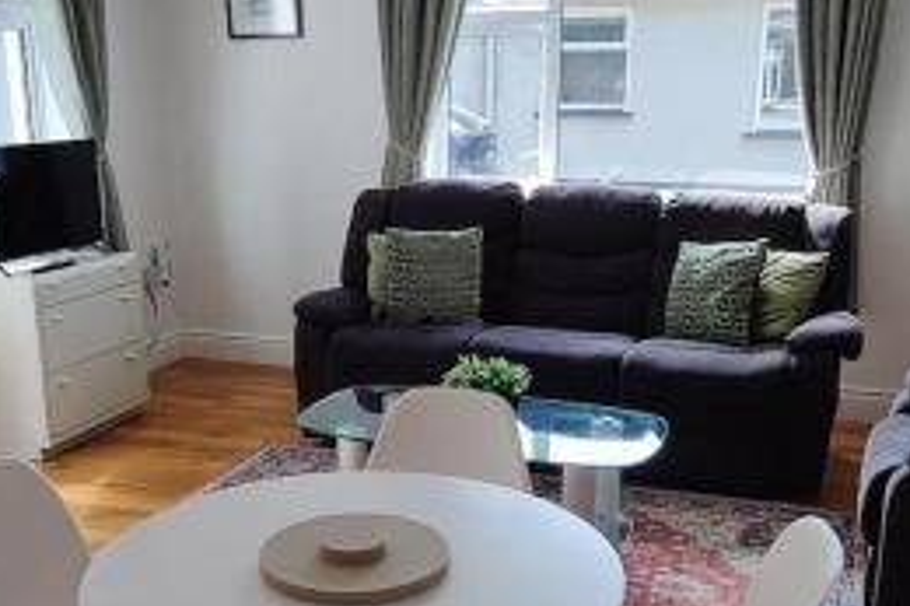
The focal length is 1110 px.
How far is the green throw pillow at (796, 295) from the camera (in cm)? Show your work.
Endpoints: (776, 249), (776, 341)
Actual span ≈ 33.5 cm
Span in pixels = 341 − 249 = 92 px
Distance = focal length × actual span ÷ span in pixels = 1110 × 33.5 ÷ 92 = 404.2 cm
